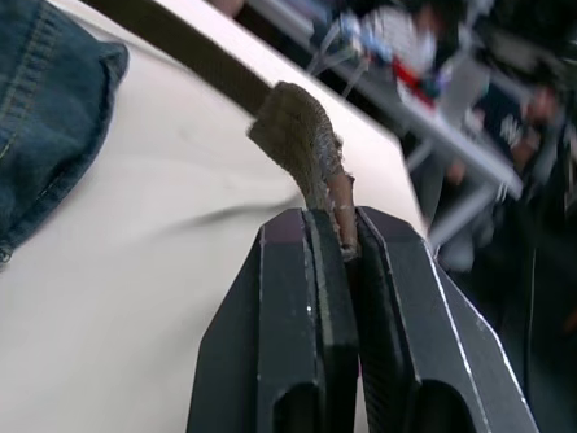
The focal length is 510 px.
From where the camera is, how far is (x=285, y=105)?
0.436 feet

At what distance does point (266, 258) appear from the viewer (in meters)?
0.073

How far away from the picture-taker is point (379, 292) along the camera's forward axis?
2.72 inches

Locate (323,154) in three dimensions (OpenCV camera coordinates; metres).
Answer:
(0.008, -0.013, 0.109)

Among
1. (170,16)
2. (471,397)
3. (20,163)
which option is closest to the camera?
(471,397)

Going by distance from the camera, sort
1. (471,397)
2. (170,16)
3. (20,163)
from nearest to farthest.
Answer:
(471,397)
(20,163)
(170,16)

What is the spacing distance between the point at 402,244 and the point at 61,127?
0.202 metres

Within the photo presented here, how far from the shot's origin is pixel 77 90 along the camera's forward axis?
0.253 m

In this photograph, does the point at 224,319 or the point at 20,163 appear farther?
the point at 20,163

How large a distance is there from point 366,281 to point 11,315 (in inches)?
6.45

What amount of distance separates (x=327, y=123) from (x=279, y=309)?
0.062 meters

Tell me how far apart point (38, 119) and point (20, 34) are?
0.173 feet

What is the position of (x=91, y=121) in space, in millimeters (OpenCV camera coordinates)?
(-96, -46, 250)

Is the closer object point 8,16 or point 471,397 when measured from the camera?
point 471,397

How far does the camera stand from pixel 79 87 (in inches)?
10.02

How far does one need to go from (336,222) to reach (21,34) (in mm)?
226

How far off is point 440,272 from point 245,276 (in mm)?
28

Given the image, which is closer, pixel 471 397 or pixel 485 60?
pixel 471 397

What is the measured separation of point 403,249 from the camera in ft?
0.244

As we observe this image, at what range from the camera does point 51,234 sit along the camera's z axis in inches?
9.09

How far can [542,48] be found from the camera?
214 mm

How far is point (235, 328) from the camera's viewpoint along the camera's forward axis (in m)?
0.067

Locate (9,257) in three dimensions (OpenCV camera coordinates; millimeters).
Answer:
(-107, 16, 200)
